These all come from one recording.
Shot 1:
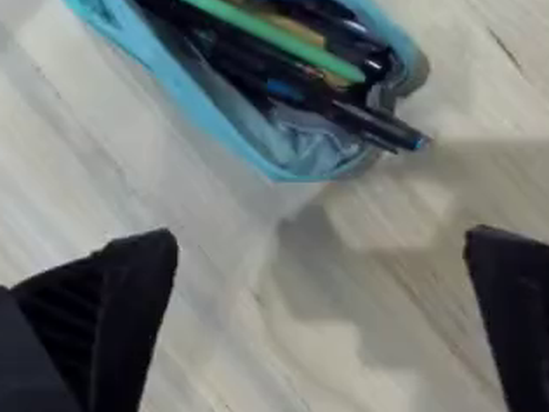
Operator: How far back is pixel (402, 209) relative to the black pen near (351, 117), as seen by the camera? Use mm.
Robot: 52 mm
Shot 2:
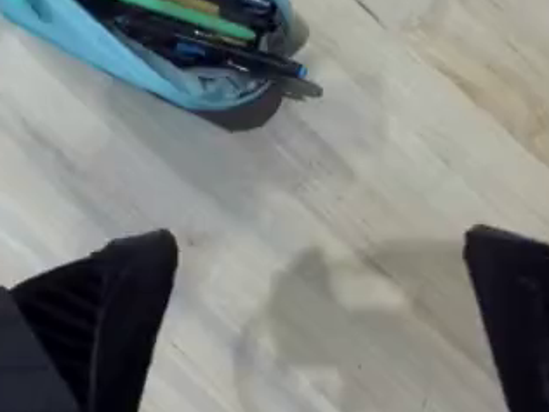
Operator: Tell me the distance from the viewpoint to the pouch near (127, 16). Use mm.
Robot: 442 mm
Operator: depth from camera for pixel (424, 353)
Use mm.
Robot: 442 mm
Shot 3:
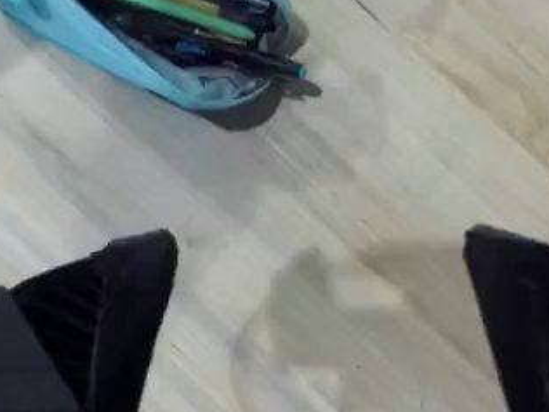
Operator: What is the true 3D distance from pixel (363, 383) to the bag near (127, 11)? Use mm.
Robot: 306 mm
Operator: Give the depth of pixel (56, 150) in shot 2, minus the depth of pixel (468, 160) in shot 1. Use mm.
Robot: 116 mm
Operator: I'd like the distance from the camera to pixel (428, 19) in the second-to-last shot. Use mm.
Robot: 448 mm
